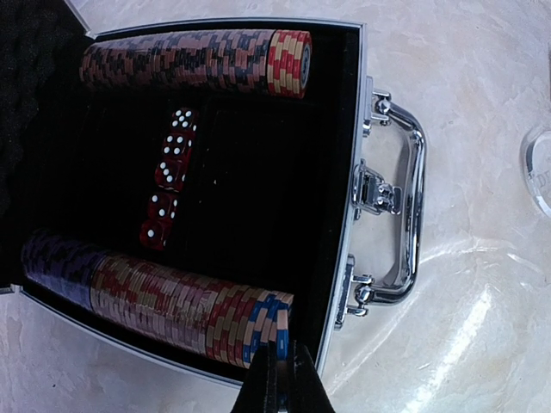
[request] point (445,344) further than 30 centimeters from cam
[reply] No
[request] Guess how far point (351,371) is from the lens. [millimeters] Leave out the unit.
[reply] 148
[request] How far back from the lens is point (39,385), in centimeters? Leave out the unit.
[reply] 17.3
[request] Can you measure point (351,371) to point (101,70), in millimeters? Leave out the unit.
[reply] 241
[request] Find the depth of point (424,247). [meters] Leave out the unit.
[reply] 0.155
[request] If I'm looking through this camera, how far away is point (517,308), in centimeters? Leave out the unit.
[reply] 13.8
